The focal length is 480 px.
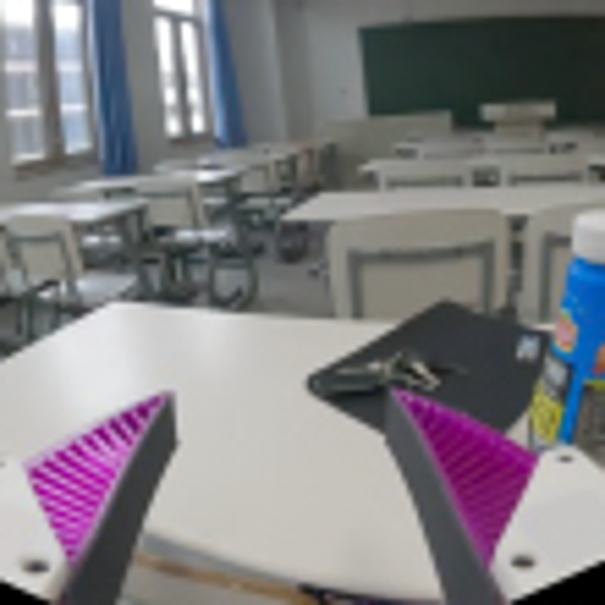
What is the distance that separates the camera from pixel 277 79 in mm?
5121

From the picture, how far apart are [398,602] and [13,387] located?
501 millimetres

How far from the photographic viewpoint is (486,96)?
4.70 meters

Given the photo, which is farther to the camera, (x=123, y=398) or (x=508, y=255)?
(x=508, y=255)

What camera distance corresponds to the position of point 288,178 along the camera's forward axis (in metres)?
3.33

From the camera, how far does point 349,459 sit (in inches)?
15.51

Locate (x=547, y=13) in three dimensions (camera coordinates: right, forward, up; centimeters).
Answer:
(286.8, 421.3, 311.6)

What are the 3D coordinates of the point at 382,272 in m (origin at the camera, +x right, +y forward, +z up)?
(0.192, 1.148, 0.069)

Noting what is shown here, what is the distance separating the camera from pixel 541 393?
0.933 feet

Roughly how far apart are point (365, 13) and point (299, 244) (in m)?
3.36

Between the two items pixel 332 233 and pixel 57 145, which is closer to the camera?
pixel 332 233

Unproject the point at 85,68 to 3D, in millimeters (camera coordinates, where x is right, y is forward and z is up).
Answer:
(-1769, 3275, 1834)

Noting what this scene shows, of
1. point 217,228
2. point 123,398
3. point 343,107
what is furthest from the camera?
point 343,107

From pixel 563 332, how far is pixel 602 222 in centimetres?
6.9

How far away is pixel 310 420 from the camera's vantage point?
1.481 feet

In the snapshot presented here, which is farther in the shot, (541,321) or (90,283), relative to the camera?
(90,283)

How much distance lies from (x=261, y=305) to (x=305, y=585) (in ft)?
8.14

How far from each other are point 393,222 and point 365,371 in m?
0.65

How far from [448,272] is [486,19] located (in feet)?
15.77

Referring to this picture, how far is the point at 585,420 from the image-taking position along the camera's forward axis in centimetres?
25.6

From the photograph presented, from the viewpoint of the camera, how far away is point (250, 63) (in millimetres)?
5116

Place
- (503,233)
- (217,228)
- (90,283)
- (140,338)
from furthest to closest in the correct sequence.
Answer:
(217,228)
(90,283)
(503,233)
(140,338)

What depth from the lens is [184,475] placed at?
0.38 m
